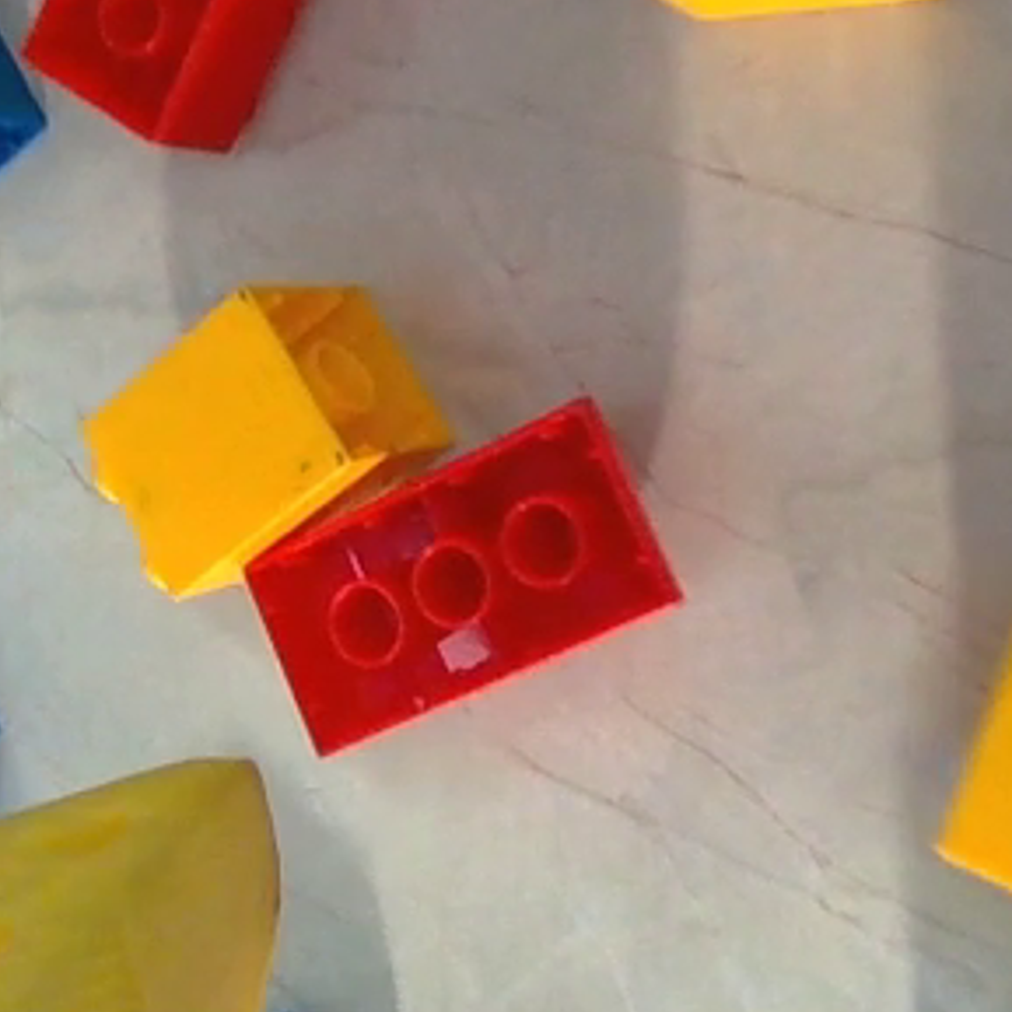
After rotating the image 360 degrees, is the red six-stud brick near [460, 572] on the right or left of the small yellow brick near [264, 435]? right
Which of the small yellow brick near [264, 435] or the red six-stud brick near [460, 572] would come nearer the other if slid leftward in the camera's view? the red six-stud brick
